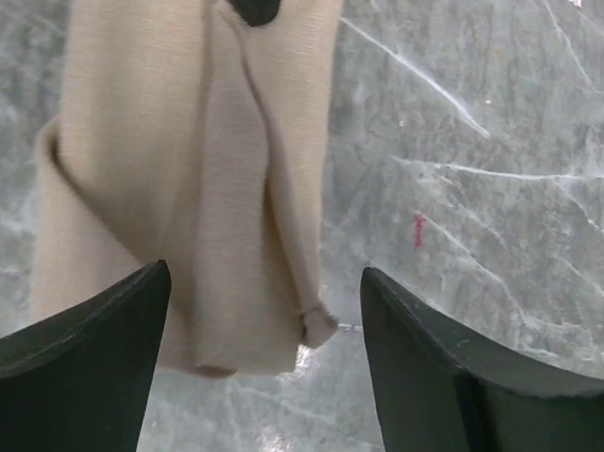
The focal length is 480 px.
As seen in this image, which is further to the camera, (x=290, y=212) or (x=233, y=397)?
(x=233, y=397)

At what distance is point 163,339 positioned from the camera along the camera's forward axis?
17.5cm

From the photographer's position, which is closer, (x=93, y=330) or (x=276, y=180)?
(x=93, y=330)

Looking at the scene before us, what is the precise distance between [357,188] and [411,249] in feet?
0.12

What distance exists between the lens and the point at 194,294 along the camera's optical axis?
0.579 feet

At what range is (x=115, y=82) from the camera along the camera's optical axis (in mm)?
172

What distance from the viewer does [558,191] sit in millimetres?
234

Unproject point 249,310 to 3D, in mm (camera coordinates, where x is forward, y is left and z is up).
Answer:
(173, 19, -30)

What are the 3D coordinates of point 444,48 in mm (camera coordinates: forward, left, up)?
(217, -64, 80)

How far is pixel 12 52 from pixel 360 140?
0.466 ft

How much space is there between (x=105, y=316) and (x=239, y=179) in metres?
0.09

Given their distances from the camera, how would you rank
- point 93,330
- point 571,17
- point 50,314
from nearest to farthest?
point 93,330, point 50,314, point 571,17

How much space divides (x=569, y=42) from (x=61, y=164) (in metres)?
0.23

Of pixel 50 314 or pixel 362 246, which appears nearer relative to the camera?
pixel 50 314

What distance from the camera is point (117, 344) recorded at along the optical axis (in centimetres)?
10.5

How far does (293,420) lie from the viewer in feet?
0.68

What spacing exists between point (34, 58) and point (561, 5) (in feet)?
0.77

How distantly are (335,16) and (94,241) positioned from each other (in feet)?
0.42

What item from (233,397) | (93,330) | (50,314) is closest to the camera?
(93,330)

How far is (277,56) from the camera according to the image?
0.597ft

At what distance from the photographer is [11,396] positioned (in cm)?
6.5

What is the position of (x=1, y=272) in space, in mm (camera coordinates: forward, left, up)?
(178, 115, -18)

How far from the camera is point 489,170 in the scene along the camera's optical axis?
0.23 m
